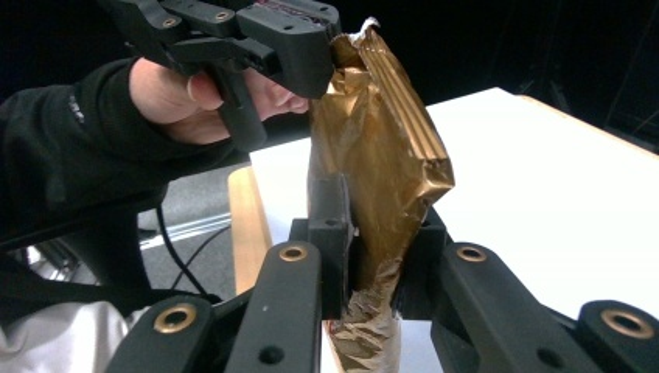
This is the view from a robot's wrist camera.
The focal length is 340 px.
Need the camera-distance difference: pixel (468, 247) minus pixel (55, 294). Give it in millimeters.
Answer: About -310 millimetres
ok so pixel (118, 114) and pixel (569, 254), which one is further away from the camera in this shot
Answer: Pixel (569, 254)
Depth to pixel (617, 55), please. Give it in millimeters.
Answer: About 1272 millimetres
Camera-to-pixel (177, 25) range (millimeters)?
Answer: About 127 millimetres
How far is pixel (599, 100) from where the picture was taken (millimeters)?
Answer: About 1377 millimetres
